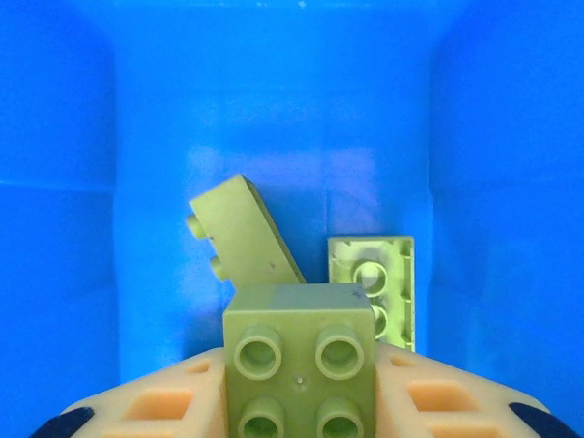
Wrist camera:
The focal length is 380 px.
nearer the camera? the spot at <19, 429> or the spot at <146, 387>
The spot at <146, 387>.
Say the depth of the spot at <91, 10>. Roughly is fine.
About 129 millimetres.
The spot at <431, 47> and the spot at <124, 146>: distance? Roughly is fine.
About 125 millimetres.
